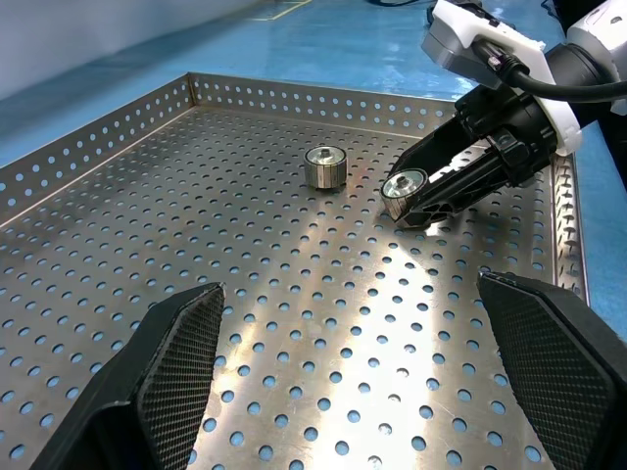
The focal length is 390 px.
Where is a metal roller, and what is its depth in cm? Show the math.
Position in the image: (325, 162)
Edges: (305, 167), (347, 167)
Size in the image = 347 − 305 = 42 px
Physical size ≈ 3.3 cm
Depth = focal length × physical size ÷ size in the image = 390 × 3.3 ÷ 42 = 30.6 cm
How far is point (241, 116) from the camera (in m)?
0.434
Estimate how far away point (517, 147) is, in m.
0.224
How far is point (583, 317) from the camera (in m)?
0.071
